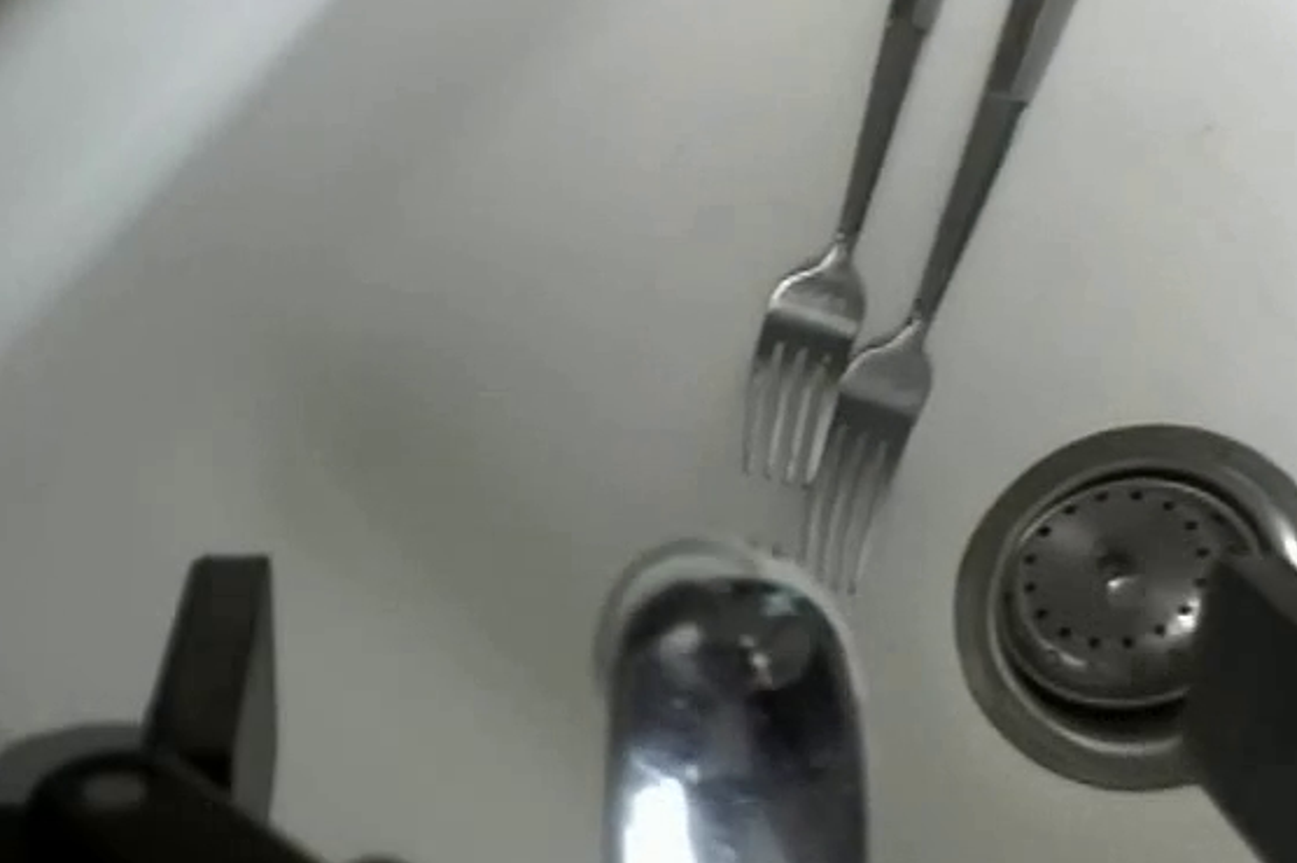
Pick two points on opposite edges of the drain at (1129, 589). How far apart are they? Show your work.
Real size ≈ 11.2 cm
Endpoints: (1016, 746), (1235, 444)
Size in pixels = √((1235 − 1016)² + (746 − 444)²) = 373 px
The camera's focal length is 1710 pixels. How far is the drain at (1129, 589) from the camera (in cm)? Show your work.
Distance = focal length × real size / size in pixels = 1710 × 11.2 / 373 = 51.3 cm
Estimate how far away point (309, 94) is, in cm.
48.4
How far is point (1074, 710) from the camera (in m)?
0.53
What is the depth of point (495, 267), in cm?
50.4
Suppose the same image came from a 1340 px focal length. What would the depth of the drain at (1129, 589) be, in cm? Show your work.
Distance = focal length × real size / size in pixels = 1340 × 11.2 / 373 = 40.2 cm
